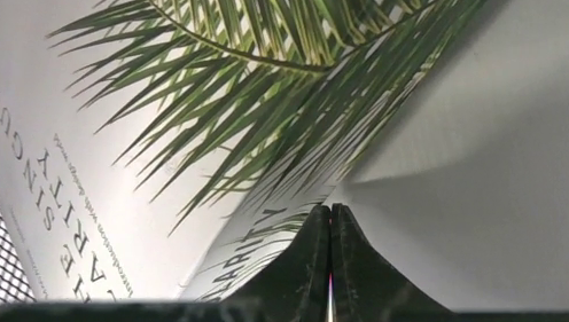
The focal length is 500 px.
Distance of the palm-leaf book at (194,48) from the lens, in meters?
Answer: 0.136 m.
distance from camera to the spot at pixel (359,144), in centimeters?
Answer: It's 13.9 cm away.
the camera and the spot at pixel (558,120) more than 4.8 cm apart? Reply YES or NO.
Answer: YES
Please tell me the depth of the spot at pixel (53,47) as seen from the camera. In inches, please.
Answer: 7.2 in.
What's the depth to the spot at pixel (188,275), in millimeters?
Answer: I'd say 149 mm.
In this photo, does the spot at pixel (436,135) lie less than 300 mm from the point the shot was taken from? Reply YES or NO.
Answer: YES
